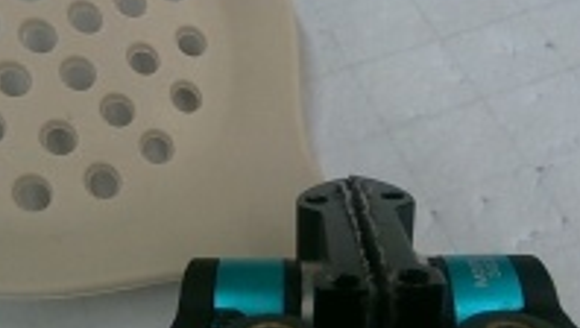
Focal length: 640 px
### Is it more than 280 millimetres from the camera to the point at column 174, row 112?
No.

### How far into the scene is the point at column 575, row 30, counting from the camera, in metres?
0.156 metres.

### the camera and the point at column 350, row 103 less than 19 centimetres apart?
Yes.

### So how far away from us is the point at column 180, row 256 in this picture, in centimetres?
10.3 centimetres.

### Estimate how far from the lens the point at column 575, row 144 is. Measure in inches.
5.4 inches.

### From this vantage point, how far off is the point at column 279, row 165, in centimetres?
11.9 centimetres.

